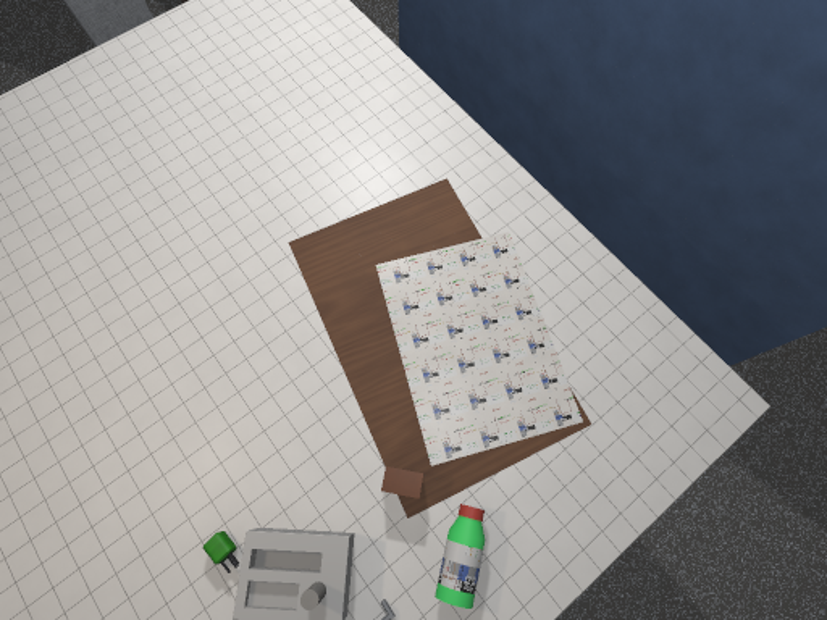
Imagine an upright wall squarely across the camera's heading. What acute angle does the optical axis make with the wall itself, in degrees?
20
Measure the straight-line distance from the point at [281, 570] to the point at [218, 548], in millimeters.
88
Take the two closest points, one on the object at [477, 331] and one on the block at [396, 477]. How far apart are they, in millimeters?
15
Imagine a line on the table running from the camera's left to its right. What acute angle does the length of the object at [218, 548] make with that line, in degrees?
45
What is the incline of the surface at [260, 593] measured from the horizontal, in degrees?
0
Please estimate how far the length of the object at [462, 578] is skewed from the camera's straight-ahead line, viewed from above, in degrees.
15
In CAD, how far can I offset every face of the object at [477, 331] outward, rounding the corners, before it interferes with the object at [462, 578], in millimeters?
55
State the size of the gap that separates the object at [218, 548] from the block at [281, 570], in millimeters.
13
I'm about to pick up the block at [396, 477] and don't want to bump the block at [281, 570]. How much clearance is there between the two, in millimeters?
59
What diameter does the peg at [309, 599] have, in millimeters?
19
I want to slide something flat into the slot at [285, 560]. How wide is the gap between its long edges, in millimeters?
20
